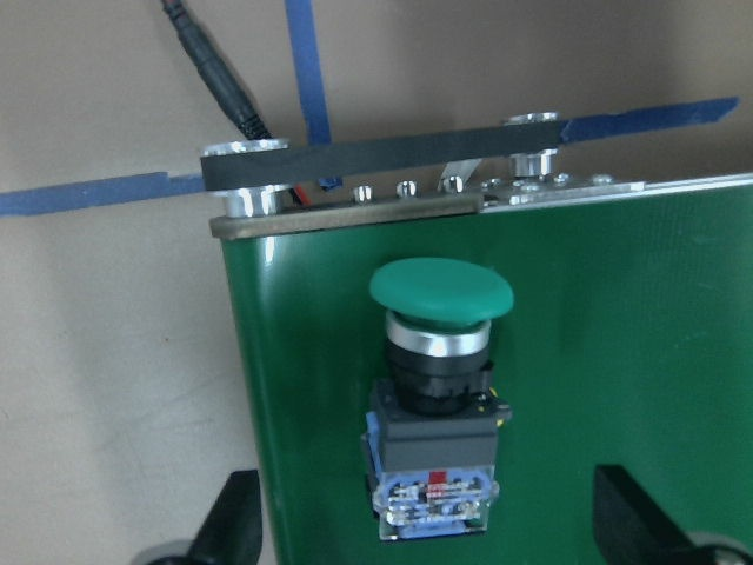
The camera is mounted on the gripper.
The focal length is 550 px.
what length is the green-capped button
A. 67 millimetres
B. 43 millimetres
B
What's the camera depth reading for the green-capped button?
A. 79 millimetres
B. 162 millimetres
B
